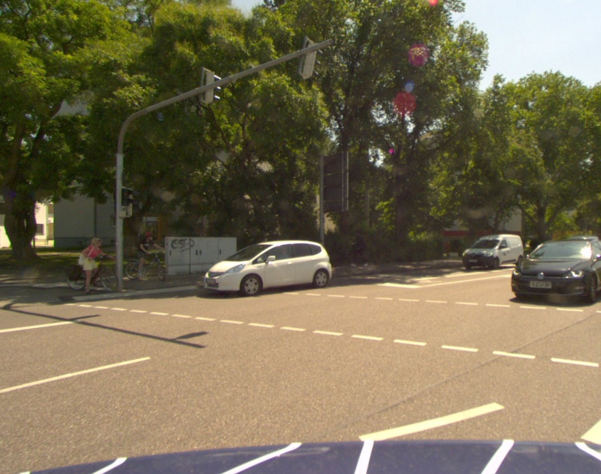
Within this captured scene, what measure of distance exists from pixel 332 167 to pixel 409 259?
8446 mm

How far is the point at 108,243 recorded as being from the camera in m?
45.8

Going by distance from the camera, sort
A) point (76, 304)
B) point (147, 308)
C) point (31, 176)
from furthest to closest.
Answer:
1. point (31, 176)
2. point (76, 304)
3. point (147, 308)

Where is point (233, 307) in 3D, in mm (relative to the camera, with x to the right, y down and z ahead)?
(-1511, 1726, 10519)

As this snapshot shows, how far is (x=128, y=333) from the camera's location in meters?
8.03

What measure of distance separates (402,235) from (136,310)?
62.5ft

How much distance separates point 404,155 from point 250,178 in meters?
13.2

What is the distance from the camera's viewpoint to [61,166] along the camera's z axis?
21651mm

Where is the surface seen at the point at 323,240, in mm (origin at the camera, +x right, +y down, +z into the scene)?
(1321, 178, 20248)

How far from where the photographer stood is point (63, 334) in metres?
8.16

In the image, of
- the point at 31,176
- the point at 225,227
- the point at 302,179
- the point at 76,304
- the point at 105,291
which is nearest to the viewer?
the point at 76,304

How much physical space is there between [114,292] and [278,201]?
8288 mm

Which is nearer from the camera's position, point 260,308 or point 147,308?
point 260,308

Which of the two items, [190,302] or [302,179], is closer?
[190,302]

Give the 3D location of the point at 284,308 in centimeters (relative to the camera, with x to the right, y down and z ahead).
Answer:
(-29, 170, 1009)

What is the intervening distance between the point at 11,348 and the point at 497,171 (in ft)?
96.5

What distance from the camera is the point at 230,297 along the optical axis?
11716mm

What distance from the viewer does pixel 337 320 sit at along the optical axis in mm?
8230

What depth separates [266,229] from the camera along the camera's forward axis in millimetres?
19649

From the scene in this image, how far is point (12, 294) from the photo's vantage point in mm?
13903

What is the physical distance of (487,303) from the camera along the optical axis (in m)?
9.18

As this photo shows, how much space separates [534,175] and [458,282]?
77.5 feet

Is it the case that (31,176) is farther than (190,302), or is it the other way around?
(31,176)
